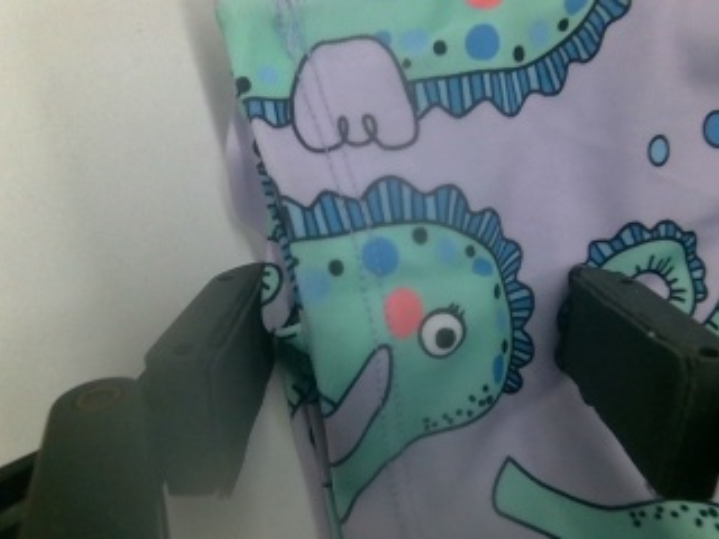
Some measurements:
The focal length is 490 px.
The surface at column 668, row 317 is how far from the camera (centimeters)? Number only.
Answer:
6.8
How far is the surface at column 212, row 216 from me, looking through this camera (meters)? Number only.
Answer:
0.117
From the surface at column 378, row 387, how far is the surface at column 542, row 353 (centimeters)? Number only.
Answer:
3.0
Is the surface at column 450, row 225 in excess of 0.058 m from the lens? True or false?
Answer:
true
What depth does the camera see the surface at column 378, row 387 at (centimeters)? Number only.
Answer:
8.8
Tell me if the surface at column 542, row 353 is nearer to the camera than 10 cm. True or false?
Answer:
true
